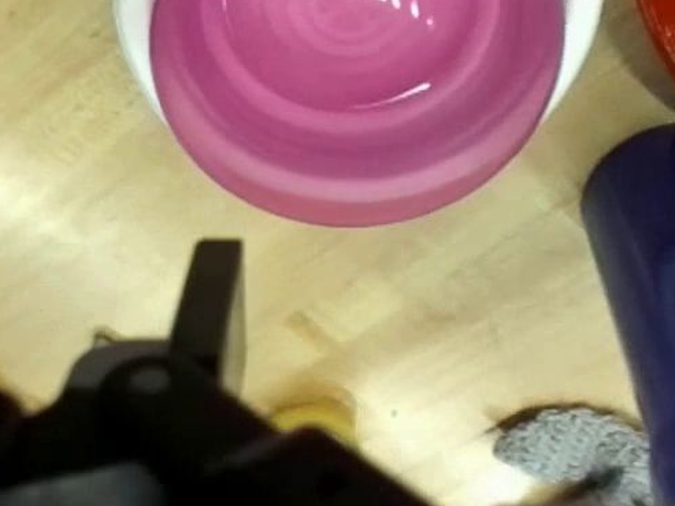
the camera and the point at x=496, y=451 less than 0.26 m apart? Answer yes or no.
no
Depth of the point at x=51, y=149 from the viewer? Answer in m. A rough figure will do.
It's roughly 0.36 m from the lens.
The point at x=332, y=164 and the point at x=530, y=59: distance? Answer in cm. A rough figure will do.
8 cm or so.
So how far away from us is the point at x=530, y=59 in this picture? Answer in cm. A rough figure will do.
The point at x=530, y=59 sits about 32 cm away.
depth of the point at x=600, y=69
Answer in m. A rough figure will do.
Its depth is about 0.35 m.
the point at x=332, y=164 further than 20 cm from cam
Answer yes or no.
yes
